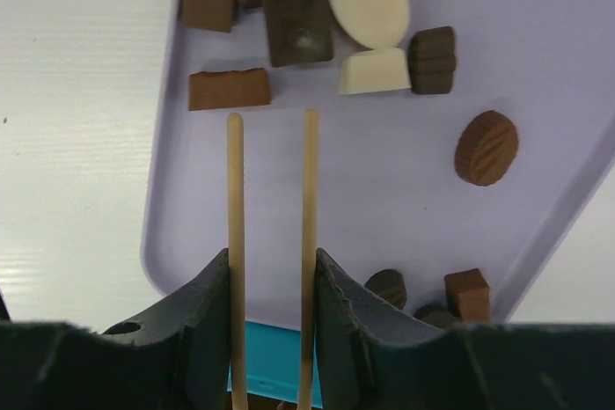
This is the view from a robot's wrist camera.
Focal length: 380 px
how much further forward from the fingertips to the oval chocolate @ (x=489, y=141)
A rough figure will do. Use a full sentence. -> Moving straight along its axis, the tool tip reaches the level of the oval chocolate @ (x=489, y=141) after 2 inches.
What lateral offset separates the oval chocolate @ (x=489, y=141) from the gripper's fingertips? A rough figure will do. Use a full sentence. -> To be in line with the oval chocolate @ (x=489, y=141), the fingertips should slide 4 inches right.
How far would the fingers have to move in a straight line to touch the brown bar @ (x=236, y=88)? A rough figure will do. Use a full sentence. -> The straight-line distance between the gripper tips and the brown bar @ (x=236, y=88) is 3 inches.
